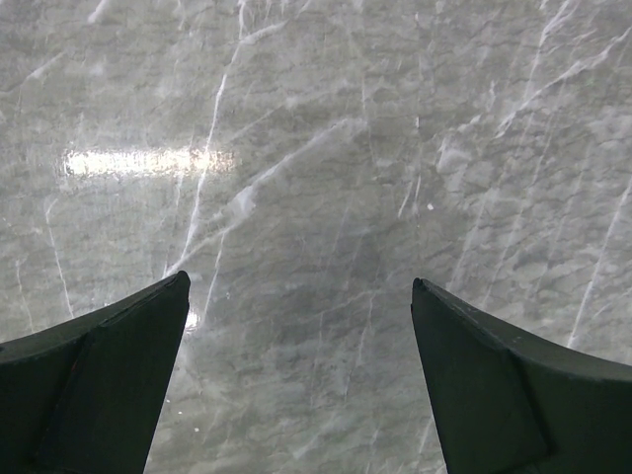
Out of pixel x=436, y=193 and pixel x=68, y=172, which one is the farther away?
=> That would be pixel x=436, y=193.
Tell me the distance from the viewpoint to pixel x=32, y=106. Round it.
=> I'd say 21 cm.
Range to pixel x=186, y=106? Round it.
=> Estimated at 23 cm.
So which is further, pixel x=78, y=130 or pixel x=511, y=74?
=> Pixel x=511, y=74 is further away.
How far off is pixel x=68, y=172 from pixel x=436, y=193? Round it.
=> Around 23 cm, point to point.
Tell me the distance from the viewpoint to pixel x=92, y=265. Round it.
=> Depth: 23 cm.
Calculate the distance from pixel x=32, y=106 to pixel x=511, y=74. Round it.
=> It's about 30 cm.
